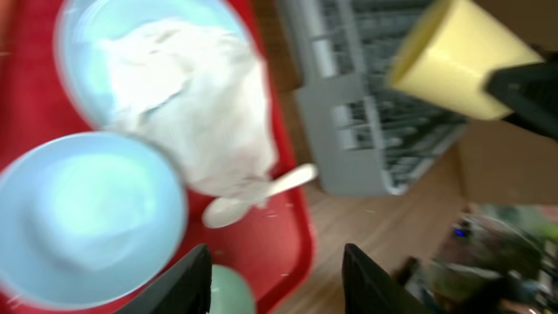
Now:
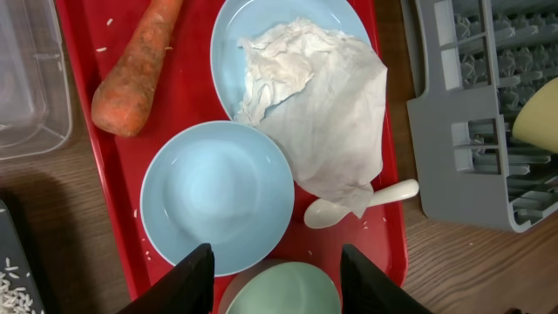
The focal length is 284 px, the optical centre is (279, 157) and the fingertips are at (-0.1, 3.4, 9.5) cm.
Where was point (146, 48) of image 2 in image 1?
out of view
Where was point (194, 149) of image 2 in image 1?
[56, 169]
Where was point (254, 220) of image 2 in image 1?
[145, 233]
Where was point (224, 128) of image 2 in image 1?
[89, 142]
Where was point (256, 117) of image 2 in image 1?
[135, 123]
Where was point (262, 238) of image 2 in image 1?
[156, 250]
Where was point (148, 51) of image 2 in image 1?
out of view
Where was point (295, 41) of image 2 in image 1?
[167, 41]
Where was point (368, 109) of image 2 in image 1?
[250, 103]
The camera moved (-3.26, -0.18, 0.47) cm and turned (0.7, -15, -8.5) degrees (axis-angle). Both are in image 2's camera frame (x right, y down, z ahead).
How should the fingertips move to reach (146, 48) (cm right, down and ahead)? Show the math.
Same point in image 1: out of view, so can't triangulate
Estimated depth ≈ 21.0 cm
Right of the camera ≈ -9.9 cm
Down from the camera ≈ -8.2 cm
Offset = (right, down, depth) − fingertips = (-9.9, -8.2, 21.0) − (-0.1, 3.4, 9.5) = (-9.8, -11.6, 11.5) cm
Is that point where the fingertips would close? no
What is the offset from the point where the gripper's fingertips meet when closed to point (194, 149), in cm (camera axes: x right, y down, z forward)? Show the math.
Same point in image 1: (56, 169)
Lens distortion: small
Corrected for the turn = (56, 169) rotated by (-0.7, 15, 8.5) degrees = (158, 147)
Disparity in x = 158 − 194 = -36 px
Pixels from centre = 158 − 279 = -121 px
Depth = (focal length × move right − pixels from centre × move ahead) / disparity = (284 × (-3.26) − (-121) × 0.47) / (-36) = (-925.84 − (-56.87)) / (-36) = -868.97 / (-36) = 24.1 cm
Right of the camera = (x − centre x) × depth / focal length = (194 − 279) × 24.1 / 284 = -7.2 cm
Down from the camera = (y − centre y) × depth / focal length = (149 − 157) × 24.1 / 284 = -0.7 cm
Offset = (right, down, depth) − fingertips = (-7.2, -0.7, 24.1) − (-0.1, 3.4, 9.5) = (-7.1, -4.1, 14.6) cm
Is that point where the fingertips would close? no
